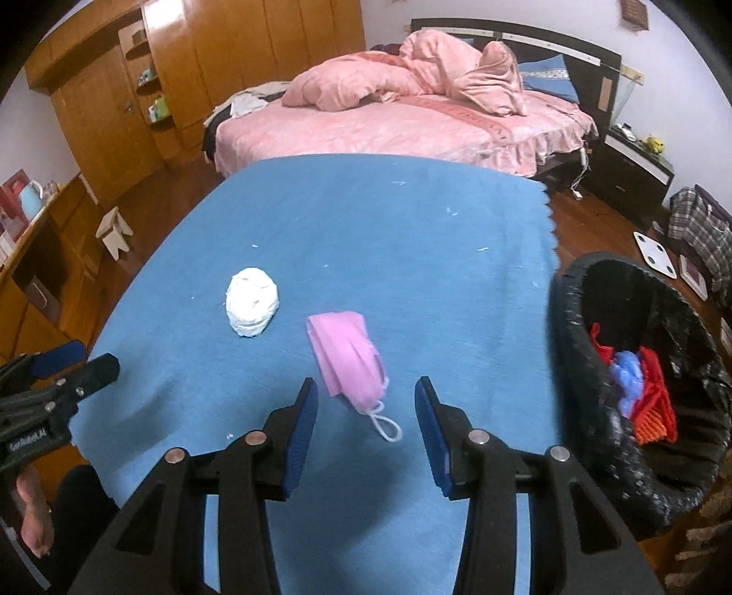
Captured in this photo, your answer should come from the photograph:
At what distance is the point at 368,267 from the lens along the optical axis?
28.5cm

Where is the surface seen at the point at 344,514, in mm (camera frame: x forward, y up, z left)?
(156, -139, 15)

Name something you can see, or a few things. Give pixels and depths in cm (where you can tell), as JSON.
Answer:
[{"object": "white crumpled paper ball", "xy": [252, 302], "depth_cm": 23.2}, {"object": "blue-covered table", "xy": [412, 238], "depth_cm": 30.6}, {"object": "dark nightstand", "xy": [636, 170]}, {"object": "white scale", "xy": [655, 252]}, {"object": "black-lined trash bin", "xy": [641, 394]}, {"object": "pink face mask", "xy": [349, 360], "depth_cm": 19.9}]

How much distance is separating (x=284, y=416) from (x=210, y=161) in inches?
82.61

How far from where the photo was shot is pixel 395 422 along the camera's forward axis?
19.3 cm

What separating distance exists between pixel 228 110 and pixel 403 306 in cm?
162.2

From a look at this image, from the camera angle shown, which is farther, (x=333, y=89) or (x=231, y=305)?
(x=333, y=89)

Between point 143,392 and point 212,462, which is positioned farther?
point 143,392

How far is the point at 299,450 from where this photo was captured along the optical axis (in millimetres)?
82

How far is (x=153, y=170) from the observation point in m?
2.340

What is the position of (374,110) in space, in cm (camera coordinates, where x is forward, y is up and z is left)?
(79.8, 70.0, -2.7)

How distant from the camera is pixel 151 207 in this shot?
170.8 cm

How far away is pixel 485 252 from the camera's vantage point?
11.15 inches

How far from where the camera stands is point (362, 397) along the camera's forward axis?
0.191m

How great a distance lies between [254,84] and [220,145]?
5.950 ft

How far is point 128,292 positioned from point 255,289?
28.1 cm

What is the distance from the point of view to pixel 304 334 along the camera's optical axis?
9.64 inches
